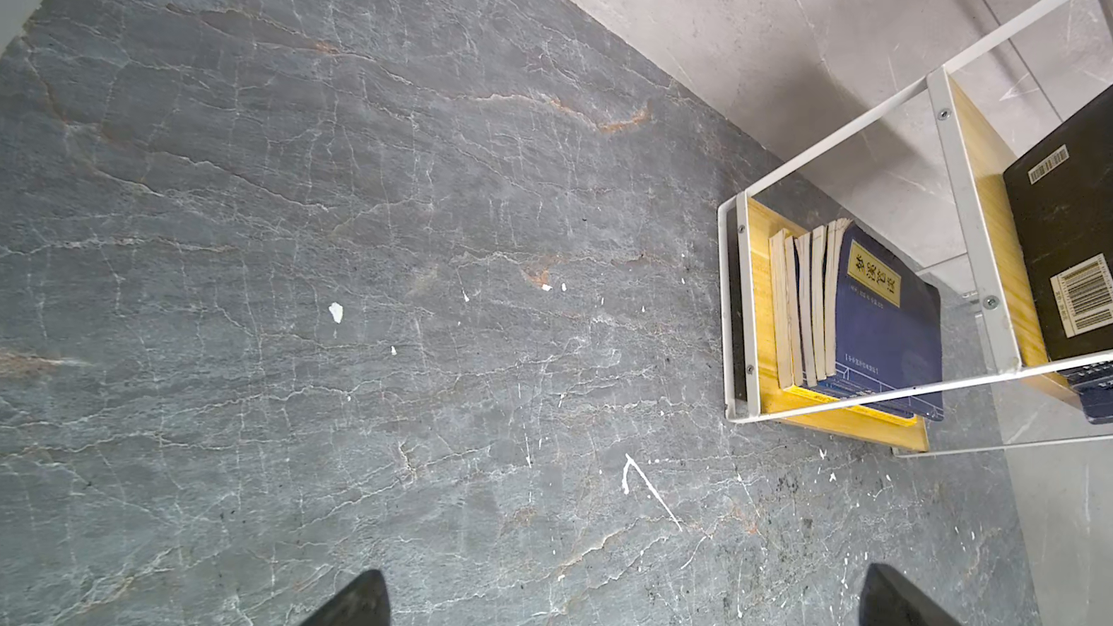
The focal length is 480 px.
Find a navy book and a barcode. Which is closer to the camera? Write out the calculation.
Navy book: pixel (890, 352), depth ≈ 43.1 cm
Barcode: pixel (1082, 287), depth ≈ 27.9 cm
Comparison: 27.9 < 43.1
Closer to the camera: barcode
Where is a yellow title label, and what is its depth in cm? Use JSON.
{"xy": [870, 270], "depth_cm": 43.1}
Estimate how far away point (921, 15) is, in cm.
45.2
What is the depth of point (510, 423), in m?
0.297
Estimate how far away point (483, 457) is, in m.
0.282
